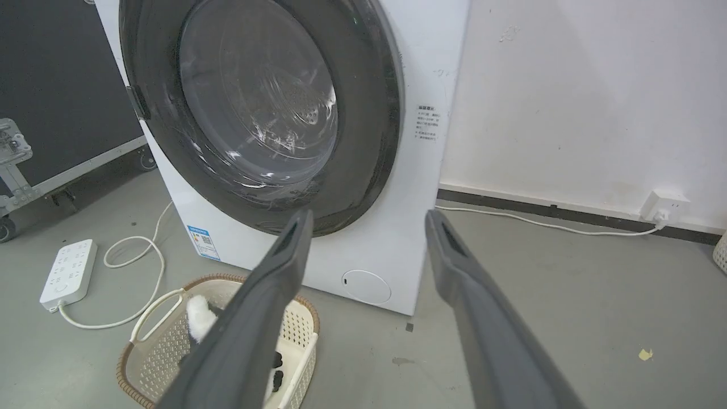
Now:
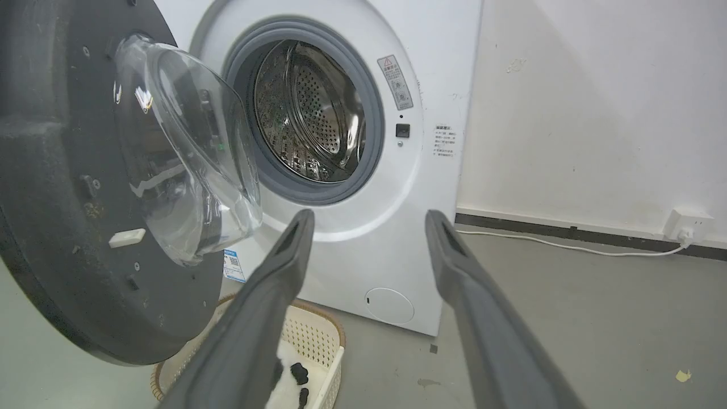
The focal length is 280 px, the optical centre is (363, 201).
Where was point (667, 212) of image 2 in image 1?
[646, 194]
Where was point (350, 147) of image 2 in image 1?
[328, 118]
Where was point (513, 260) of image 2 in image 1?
[492, 238]
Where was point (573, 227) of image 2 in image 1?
[554, 205]
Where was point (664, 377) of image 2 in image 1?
[628, 355]
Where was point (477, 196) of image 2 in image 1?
[461, 172]
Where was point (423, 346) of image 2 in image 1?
[400, 324]
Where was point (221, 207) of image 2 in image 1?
moved
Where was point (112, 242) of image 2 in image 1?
moved
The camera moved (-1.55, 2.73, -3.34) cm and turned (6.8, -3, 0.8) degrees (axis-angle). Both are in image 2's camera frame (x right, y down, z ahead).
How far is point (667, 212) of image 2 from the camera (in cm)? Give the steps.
In image 1: (646, 194)
Lens distortion: too large to triangulate
Estimated depth ≈ 80.5 cm
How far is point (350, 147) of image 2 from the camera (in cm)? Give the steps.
In image 1: (328, 118)
Lens distortion: small
Corrected for the turn = (328, 118) rotated by (-6.8, 3, -0.8) degrees = (343, 154)
Disparity in x = 343 - 350 = -7 px, too small to triangulate
Estimated depth ≈ 89.0 cm
